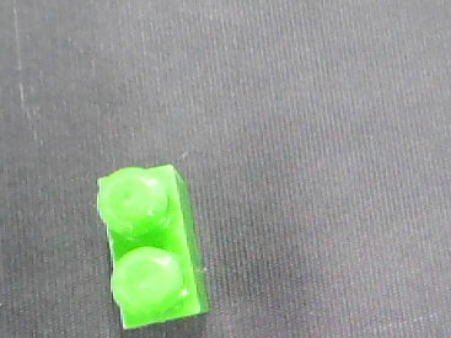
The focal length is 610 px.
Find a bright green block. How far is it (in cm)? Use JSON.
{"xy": [159, 284], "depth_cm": 22.3}
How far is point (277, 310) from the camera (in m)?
0.275
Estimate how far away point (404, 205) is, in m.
0.284
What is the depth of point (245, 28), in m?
0.297
